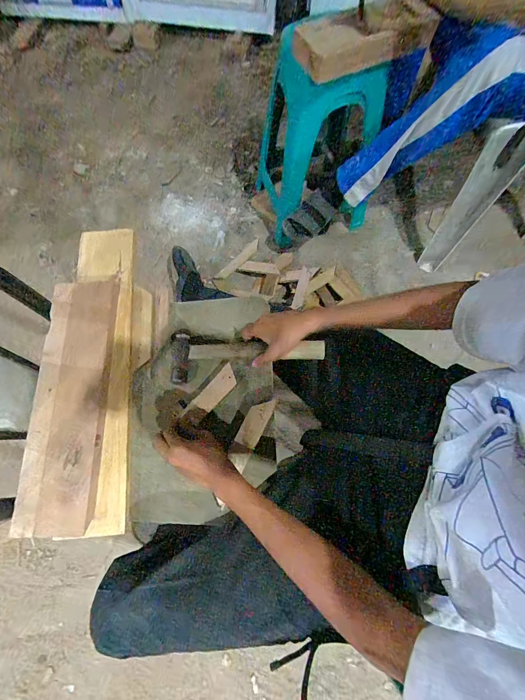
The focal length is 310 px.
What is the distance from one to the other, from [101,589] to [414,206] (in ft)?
4.11

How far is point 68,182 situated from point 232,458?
1.27m

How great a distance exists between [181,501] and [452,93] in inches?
36.67

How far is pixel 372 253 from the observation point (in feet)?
4.00

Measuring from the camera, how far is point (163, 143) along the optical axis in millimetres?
1365

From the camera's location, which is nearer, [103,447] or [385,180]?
[103,447]

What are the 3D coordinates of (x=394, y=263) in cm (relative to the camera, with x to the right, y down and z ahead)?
(45.7, -29.8, 117.5)

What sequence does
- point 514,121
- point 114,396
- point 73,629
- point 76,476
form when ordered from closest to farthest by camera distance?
1. point 76,476
2. point 114,396
3. point 73,629
4. point 514,121

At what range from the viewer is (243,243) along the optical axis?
1.24 metres

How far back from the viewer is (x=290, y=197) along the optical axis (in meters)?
1.22

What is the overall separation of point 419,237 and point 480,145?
0.34 m

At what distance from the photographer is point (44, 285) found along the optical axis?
1203 millimetres

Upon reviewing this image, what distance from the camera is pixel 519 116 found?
802 millimetres

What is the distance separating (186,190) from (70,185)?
1.434ft

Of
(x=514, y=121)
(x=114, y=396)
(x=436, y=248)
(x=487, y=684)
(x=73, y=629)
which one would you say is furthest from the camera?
(x=436, y=248)

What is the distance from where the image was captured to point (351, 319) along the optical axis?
1.525ft

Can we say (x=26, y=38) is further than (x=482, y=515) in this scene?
Yes

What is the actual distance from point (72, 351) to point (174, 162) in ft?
4.03

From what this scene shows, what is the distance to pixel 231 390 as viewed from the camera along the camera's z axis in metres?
0.52

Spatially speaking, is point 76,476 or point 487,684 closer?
point 487,684

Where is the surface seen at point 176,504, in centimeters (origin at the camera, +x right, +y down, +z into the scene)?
(-13.8, 24.5, 45.8)

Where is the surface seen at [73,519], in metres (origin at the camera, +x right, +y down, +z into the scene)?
(-0.273, 0.244, 0.403)

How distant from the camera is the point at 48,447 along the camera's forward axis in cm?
43.2
